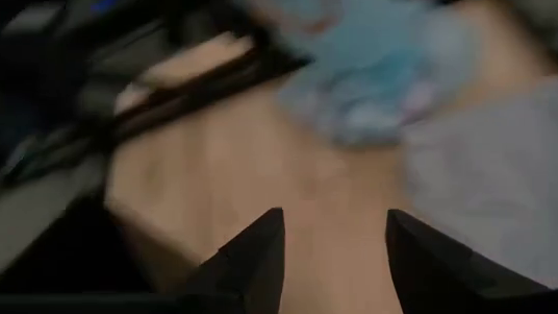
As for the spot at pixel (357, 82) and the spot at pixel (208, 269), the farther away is the spot at pixel (357, 82).
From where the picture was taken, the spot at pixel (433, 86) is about 500 mm away.
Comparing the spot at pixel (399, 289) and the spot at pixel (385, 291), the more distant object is the spot at pixel (385, 291).
